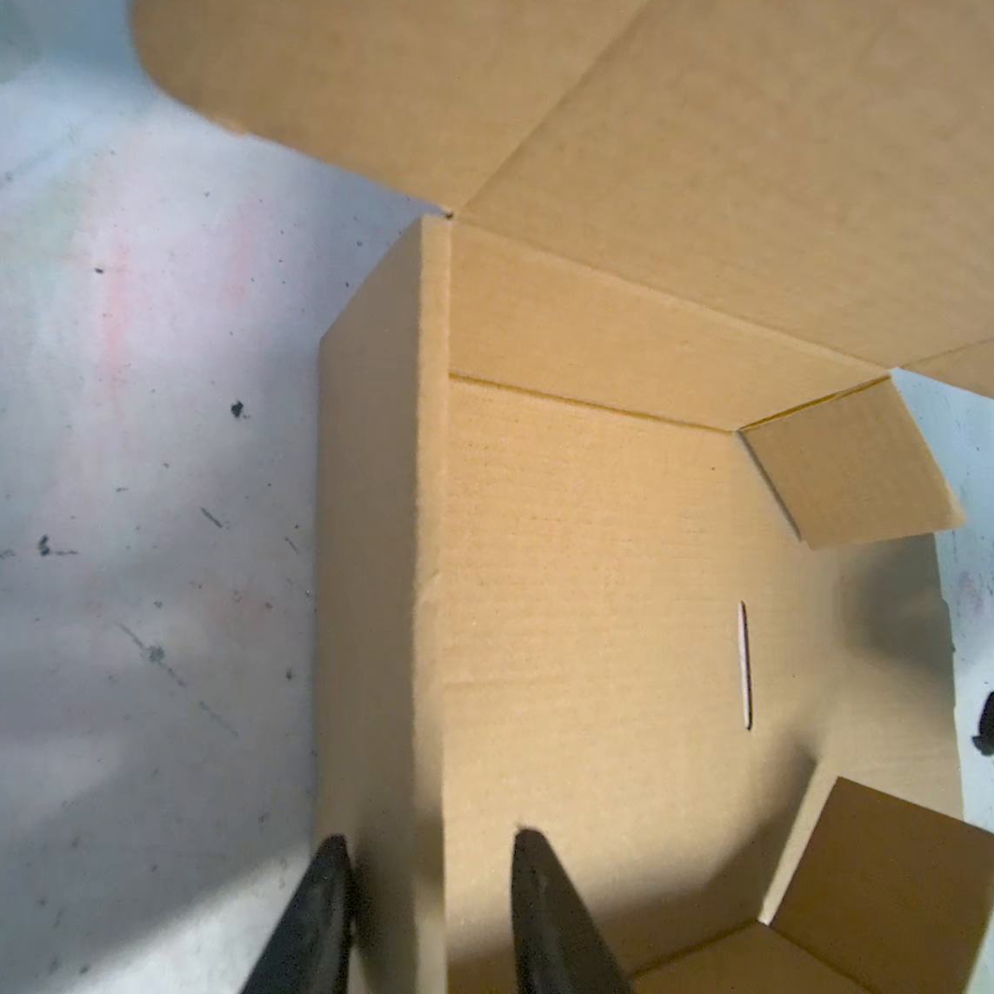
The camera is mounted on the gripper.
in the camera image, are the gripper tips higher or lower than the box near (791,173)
lower
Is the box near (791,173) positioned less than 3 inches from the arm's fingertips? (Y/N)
N
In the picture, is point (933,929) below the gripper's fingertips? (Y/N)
Y
